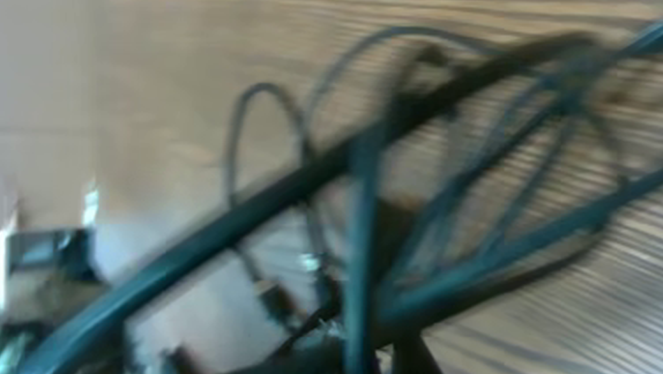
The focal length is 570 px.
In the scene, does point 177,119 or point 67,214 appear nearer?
point 177,119

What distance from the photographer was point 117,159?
2.524 feet

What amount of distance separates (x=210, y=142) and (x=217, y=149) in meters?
0.01

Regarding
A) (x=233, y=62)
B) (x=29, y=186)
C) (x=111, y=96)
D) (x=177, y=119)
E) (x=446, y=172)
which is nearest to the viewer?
(x=446, y=172)

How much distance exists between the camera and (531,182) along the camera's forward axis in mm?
223

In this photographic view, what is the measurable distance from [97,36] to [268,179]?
22.46 inches

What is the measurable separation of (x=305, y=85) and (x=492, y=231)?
17.5 centimetres

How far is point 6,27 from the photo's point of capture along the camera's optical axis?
793 millimetres

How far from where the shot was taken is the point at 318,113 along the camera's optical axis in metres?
0.36

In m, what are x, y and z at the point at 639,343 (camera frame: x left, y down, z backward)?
(-0.105, 0.053, -0.189)

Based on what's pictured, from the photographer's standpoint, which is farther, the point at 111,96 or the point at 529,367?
the point at 111,96

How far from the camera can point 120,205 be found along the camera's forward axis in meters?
0.76

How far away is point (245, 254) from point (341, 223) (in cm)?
13.6

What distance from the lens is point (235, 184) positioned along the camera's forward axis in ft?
1.51

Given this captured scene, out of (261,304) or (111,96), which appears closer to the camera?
(261,304)

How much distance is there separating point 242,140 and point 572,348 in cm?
30.2

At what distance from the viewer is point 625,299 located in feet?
0.63

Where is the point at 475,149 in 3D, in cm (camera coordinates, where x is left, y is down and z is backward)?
(-6.3, -1.7, -24.6)

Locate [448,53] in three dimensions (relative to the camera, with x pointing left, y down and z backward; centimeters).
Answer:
(-5.5, -6.2, -25.8)

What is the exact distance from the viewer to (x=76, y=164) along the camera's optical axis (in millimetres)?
883

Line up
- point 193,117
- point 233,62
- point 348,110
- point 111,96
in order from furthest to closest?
point 111,96
point 193,117
point 233,62
point 348,110

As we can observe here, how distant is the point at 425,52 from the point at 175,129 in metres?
0.37

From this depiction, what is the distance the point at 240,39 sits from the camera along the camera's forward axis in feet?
1.47
